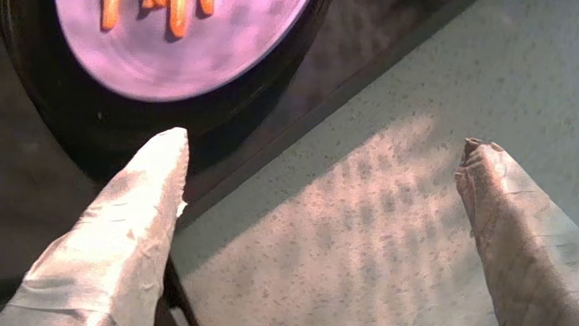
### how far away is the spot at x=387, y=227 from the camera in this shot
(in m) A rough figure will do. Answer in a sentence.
In this image, the depth of the spot at x=387, y=227 is roughly 0.30 meters.

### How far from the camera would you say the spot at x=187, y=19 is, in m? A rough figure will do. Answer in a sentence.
The spot at x=187, y=19 has a depth from the camera of 0.28 meters.

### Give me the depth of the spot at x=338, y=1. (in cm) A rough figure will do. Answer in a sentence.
The depth of the spot at x=338, y=1 is 26 centimeters.

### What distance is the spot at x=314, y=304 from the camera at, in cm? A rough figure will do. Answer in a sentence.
The spot at x=314, y=304 appears at a camera distance of 31 centimeters.

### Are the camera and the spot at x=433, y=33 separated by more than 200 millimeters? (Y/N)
Y.

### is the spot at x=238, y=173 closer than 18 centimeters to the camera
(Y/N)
N.

